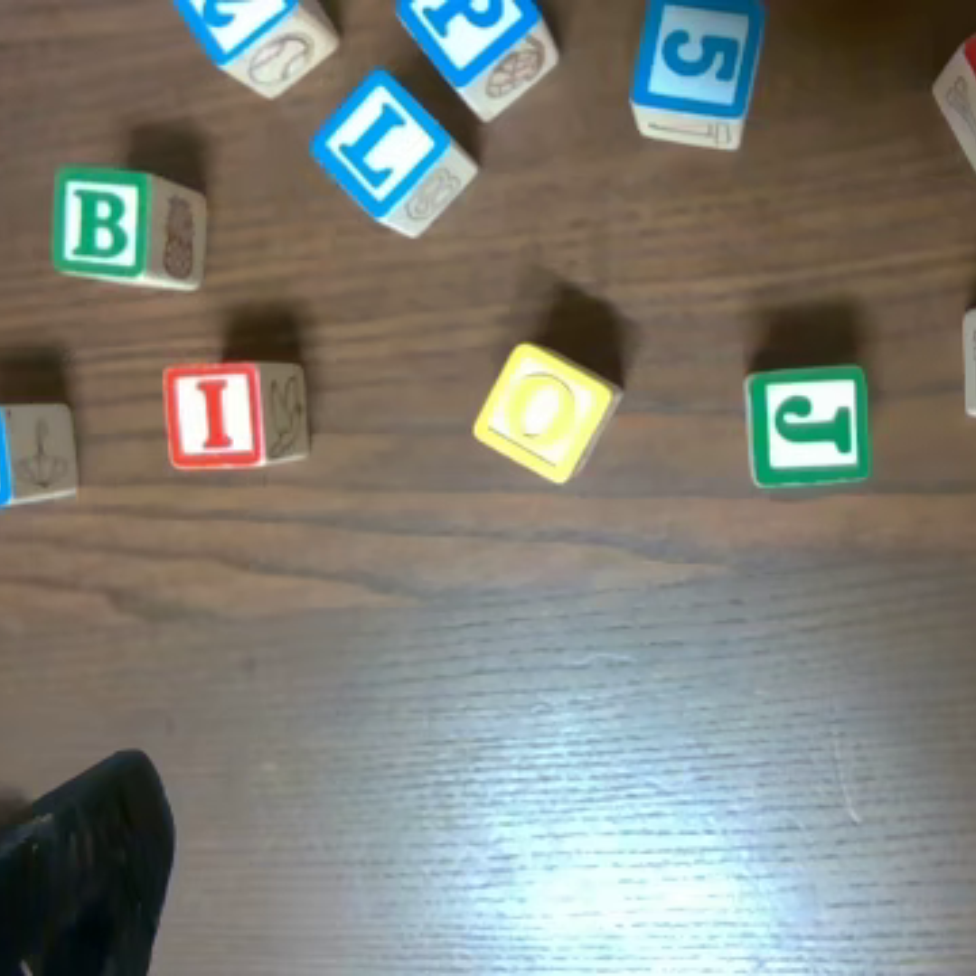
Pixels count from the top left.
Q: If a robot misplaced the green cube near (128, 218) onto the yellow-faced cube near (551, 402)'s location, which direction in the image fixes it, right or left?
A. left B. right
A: A
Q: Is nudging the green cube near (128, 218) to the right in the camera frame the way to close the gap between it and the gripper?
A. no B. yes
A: B
